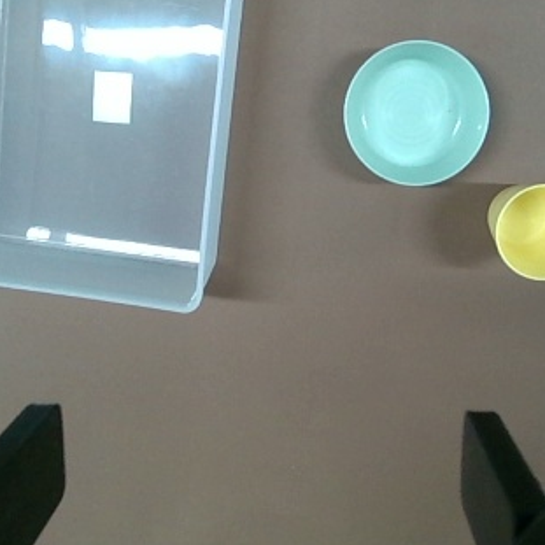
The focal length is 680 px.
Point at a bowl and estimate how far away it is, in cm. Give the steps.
Location: (419, 114)
Opposite edges: (344, 113), (491, 113)
Apparent size = 491 − 344 = 147 px
True size ≈ 12.2 cm
Distance = focal length × true size / apparent size = 680 × 12.2 / 147 = 56.4 cm
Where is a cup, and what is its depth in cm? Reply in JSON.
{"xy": [544, 232], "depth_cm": 59.6}
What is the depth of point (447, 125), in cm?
60.3
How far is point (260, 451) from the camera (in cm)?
65.4
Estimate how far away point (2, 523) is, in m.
0.123
